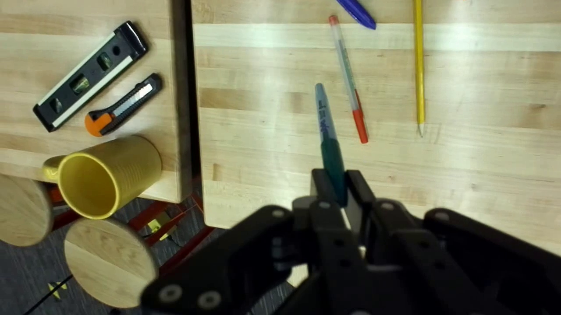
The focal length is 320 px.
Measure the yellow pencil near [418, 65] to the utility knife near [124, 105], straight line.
Around 37.6 cm
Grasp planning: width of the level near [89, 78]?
Around 4.3 cm
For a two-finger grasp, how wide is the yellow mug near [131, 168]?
Around 8.7 cm
